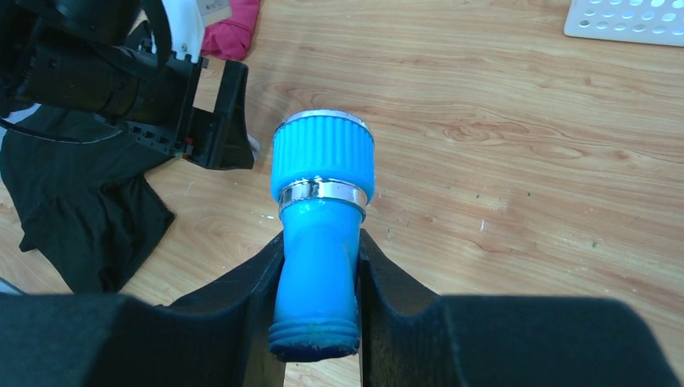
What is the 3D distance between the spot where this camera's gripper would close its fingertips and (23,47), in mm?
217

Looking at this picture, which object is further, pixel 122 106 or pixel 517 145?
pixel 517 145

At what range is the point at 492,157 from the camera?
34.7 centimetres

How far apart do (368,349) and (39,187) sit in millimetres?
620

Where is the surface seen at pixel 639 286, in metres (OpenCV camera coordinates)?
(0.244, 0.077, 0.278)

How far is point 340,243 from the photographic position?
10.2 centimetres

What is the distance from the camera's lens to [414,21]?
430 mm

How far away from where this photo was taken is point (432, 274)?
329mm

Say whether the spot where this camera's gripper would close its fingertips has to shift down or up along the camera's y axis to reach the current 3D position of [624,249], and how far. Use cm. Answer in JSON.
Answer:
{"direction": "down", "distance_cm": 2.9}

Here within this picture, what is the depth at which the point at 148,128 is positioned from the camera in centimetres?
31.7

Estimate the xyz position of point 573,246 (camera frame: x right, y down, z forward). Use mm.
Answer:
(206, 48, 301)

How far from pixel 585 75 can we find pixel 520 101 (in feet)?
0.217

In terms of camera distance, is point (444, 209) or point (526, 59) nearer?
point (444, 209)

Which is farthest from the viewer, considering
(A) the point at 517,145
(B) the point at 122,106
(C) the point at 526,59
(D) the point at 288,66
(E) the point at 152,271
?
(D) the point at 288,66

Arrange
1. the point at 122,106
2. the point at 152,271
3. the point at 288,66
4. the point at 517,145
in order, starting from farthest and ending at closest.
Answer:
the point at 288,66 > the point at 152,271 > the point at 517,145 > the point at 122,106

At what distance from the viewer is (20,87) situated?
0.687 feet

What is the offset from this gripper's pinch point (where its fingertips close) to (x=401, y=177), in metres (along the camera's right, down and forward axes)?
(0.072, -0.034, 0.220)

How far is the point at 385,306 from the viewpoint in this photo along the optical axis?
0.068m

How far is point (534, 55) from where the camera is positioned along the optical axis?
369 mm

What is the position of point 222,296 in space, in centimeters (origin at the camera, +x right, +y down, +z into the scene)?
(-2.6, 2.3, 7.7)

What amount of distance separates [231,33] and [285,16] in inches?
3.30

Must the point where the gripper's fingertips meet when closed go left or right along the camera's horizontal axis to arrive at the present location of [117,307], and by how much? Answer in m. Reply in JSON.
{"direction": "left", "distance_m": 0.016}

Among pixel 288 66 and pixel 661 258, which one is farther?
pixel 288 66

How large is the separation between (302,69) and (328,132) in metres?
0.375

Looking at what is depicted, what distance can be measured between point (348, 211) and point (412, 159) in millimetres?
276

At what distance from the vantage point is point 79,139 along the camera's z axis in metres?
0.506
